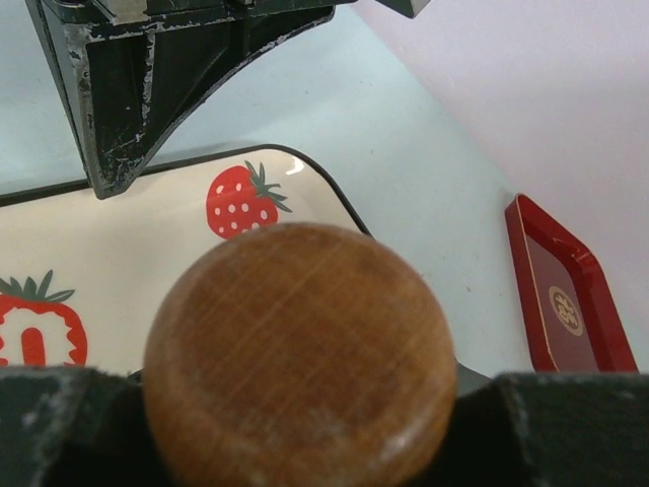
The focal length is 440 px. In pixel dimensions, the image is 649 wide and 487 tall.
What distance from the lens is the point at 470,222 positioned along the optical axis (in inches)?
17.21

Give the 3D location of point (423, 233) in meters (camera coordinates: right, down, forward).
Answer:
(0.083, -0.008, 0.374)

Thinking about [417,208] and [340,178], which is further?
[417,208]

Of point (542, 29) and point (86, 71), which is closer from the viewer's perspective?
point (86, 71)

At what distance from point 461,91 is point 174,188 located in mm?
424

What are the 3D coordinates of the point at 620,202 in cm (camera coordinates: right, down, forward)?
(35.1, -4.9, 52.6)

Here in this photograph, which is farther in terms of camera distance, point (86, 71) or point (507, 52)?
point (507, 52)

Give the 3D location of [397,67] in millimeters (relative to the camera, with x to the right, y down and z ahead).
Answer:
(86, -211, 526)

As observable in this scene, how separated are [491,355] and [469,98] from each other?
33.1 centimetres

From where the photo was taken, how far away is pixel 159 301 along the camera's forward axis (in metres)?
0.199

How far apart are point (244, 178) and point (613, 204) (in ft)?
1.562

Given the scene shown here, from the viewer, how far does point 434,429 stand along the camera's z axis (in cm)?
6.1

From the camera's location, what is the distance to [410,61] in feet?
1.787

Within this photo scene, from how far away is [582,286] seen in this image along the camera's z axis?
528 millimetres

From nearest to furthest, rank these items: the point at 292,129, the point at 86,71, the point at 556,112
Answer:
the point at 86,71
the point at 292,129
the point at 556,112

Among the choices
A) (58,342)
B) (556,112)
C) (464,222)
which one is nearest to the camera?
(58,342)

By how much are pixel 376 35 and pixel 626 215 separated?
373mm

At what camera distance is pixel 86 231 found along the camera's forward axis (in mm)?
193

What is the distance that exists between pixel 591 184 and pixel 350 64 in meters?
0.324

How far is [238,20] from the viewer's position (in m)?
0.155

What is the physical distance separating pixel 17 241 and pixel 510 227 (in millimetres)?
449

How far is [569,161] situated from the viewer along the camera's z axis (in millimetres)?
527

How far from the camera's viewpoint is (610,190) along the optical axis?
0.523m
